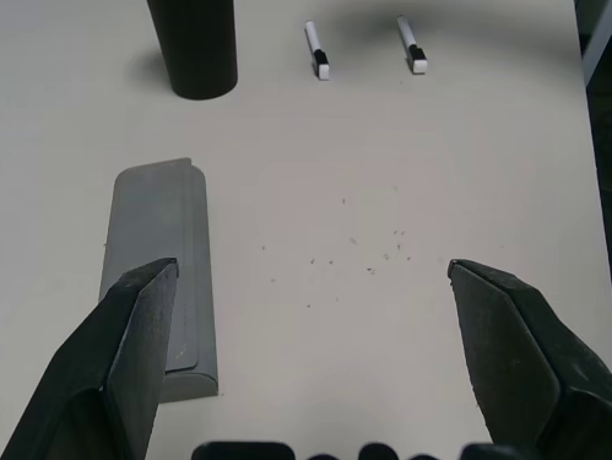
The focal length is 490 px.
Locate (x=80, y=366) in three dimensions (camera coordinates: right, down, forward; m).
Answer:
(-0.038, 0.023, 0.078)

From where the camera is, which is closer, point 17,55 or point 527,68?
point 527,68

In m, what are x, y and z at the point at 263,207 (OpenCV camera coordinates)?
(-0.029, -0.015, 0.319)

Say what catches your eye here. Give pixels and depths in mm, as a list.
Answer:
- case (160, 215): 276 mm

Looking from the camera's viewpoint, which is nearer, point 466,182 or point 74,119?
point 466,182

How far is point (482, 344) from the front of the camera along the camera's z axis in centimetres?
10.5

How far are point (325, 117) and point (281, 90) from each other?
0.190ft

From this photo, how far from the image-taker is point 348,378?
0.23m

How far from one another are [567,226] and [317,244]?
0.15 metres

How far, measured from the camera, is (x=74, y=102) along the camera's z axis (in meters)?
0.42

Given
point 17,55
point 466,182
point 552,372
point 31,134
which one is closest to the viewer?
point 552,372

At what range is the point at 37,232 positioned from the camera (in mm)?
305

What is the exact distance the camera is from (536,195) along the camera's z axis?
1.054 ft

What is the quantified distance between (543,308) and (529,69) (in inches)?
15.93

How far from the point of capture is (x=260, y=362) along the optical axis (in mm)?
239

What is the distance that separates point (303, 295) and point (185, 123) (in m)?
0.20

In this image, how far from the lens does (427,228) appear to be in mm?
303

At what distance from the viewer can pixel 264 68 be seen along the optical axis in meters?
0.45
